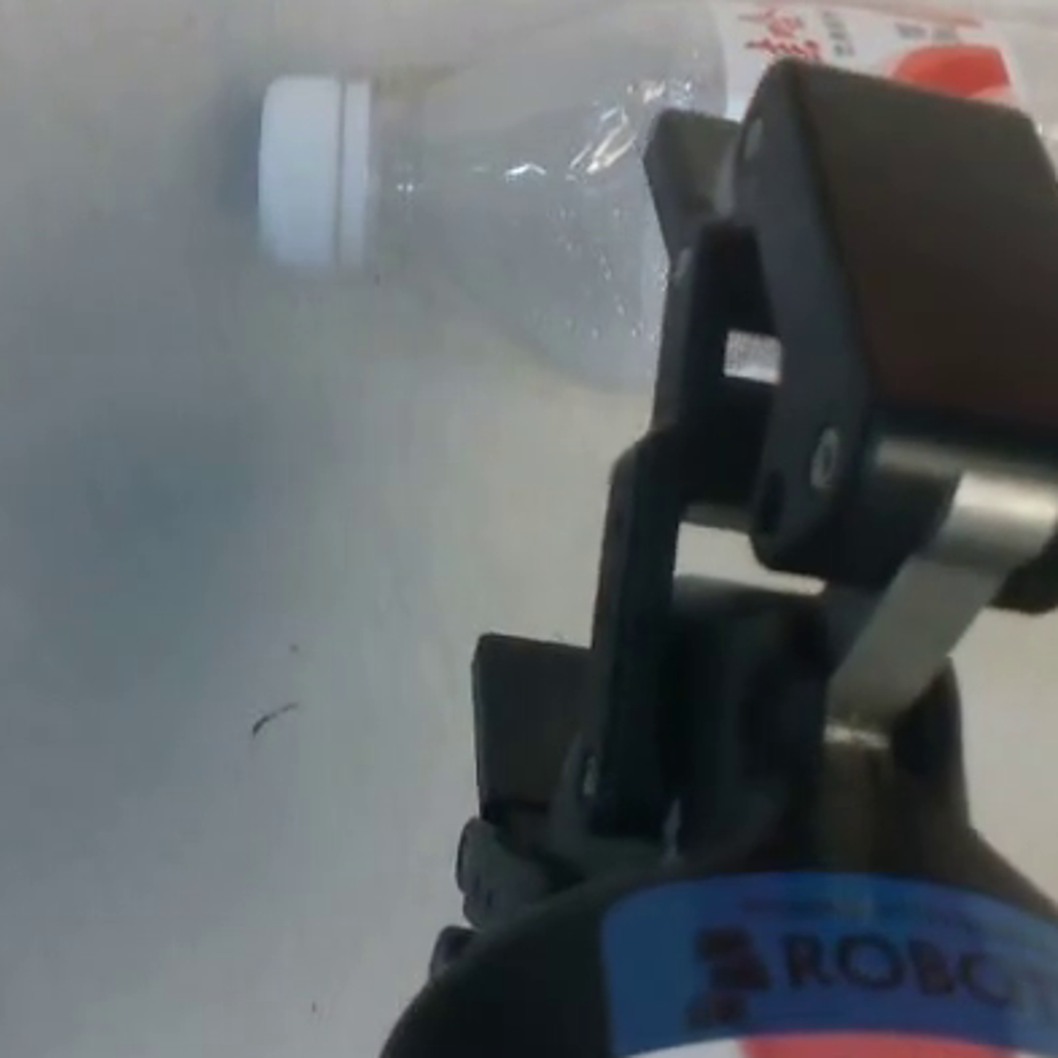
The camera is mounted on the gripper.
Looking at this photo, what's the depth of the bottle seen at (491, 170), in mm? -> 268 mm.
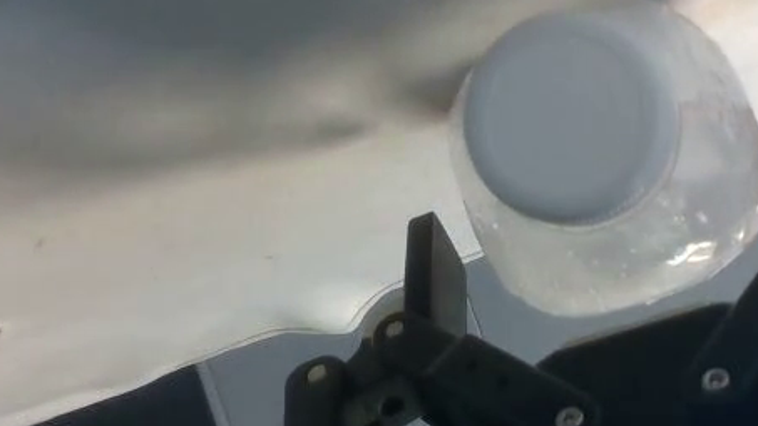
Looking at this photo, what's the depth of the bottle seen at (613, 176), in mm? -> 151 mm.
